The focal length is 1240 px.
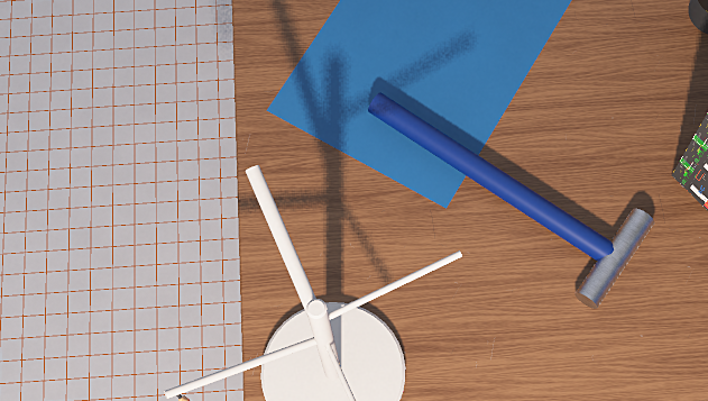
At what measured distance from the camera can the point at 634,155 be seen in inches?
51.44

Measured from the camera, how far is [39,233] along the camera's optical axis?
1979 mm

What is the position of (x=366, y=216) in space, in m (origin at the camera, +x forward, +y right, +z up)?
(1.295, 0.013, -0.016)

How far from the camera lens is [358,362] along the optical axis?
122.9 cm

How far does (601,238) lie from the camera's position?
4.107ft

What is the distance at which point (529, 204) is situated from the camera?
1267mm

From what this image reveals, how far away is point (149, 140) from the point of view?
6.644 feet

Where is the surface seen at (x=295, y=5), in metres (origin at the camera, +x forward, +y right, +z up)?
(1.382, -0.065, 0.217)

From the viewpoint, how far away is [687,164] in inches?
49.17

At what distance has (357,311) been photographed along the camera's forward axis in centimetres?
124.7

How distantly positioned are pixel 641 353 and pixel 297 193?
1.280 feet
